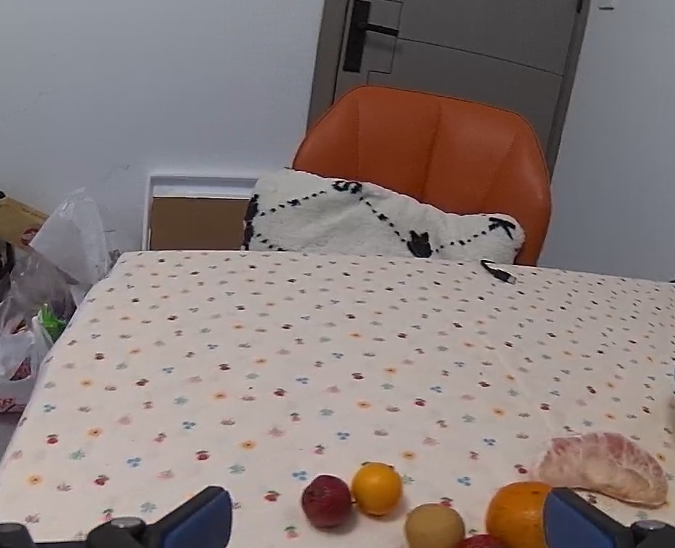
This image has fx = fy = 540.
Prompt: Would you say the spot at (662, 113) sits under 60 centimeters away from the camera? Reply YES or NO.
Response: NO.

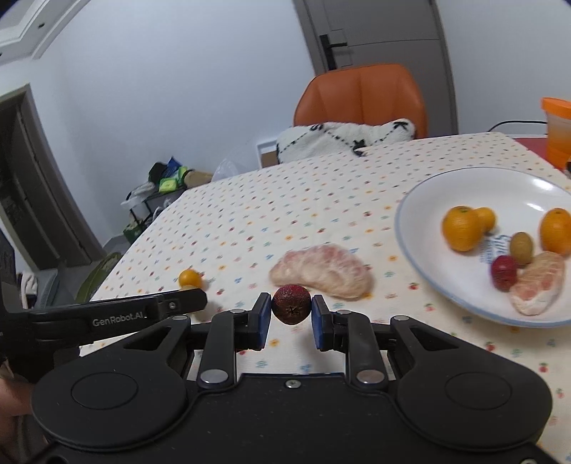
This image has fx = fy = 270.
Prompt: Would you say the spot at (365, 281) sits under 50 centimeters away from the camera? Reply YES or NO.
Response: YES.

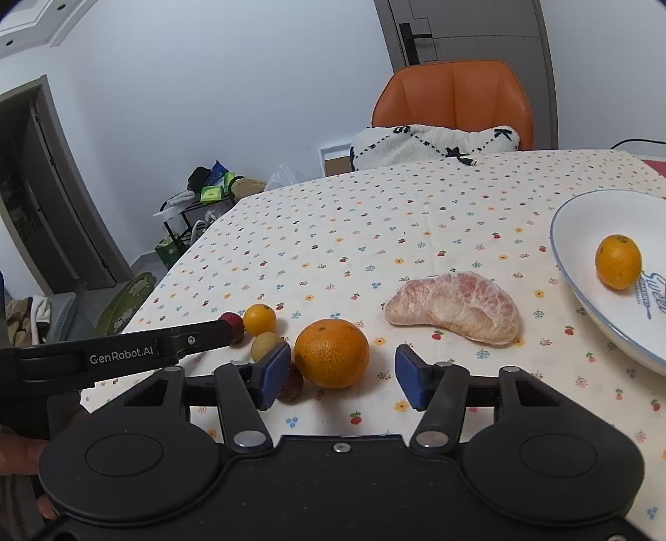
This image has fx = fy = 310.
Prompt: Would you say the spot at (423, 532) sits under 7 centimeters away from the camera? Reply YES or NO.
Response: YES.

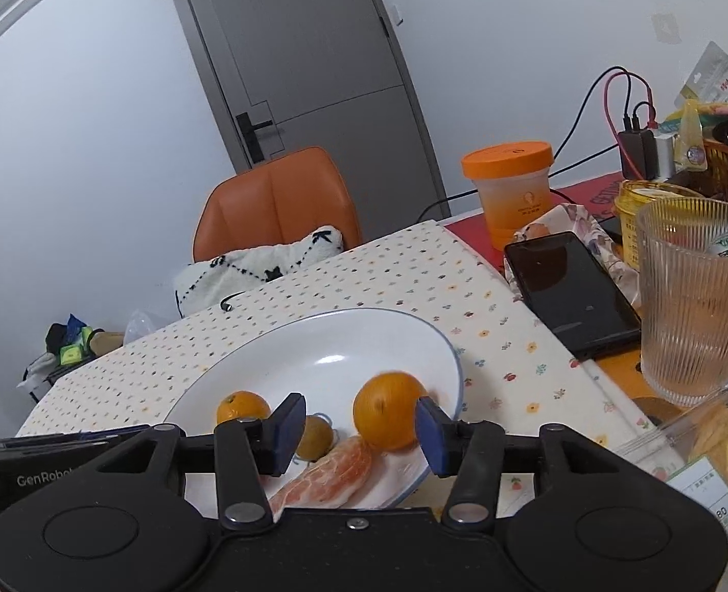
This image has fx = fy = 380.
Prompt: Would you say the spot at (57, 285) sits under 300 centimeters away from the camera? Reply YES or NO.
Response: YES.

